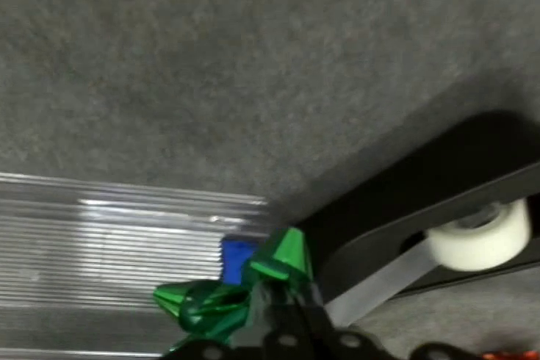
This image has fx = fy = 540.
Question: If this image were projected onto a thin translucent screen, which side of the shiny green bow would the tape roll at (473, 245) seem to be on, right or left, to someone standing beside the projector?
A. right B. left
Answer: A.

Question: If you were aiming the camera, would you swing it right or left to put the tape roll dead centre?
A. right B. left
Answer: A.

